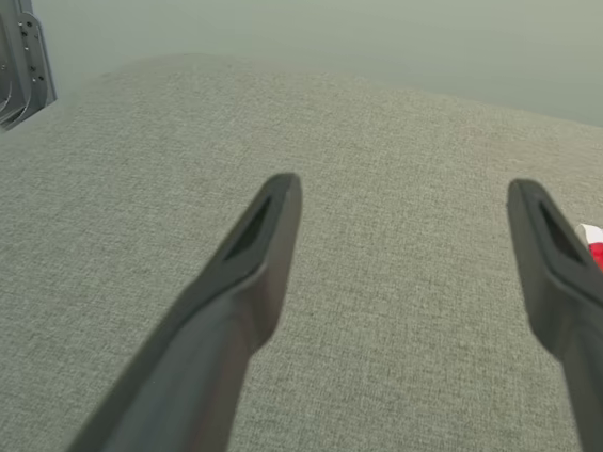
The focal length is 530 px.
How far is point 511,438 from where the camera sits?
19.9 centimetres

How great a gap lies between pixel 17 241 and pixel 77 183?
4.6 cm

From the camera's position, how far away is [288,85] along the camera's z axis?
410 mm

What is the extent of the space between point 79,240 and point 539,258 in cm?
23.4

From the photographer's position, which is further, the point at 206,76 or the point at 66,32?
the point at 66,32

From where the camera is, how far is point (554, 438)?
0.20 meters

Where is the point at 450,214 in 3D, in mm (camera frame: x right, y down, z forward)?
(86, -6, 292)

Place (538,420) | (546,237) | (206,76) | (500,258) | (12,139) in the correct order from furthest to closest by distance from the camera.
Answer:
(206,76) → (12,139) → (500,258) → (538,420) → (546,237)

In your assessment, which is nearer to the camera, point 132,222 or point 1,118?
point 132,222

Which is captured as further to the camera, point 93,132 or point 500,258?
point 93,132

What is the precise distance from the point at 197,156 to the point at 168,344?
25.8cm

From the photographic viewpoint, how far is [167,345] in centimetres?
7.6

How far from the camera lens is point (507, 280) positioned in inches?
10.01

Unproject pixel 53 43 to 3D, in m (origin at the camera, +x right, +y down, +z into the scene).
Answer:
(-0.323, -0.242, 0.717)

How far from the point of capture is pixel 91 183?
301 mm

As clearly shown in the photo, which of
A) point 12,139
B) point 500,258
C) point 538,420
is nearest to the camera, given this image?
point 538,420

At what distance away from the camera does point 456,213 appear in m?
0.29

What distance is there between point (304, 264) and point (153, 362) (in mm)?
187

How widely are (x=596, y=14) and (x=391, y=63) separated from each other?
271mm

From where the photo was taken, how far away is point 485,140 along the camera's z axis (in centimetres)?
36.0

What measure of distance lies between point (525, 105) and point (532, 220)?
674mm

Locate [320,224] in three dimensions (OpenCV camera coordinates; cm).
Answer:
(1.1, -0.1, 28.1)

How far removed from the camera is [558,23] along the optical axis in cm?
60.4
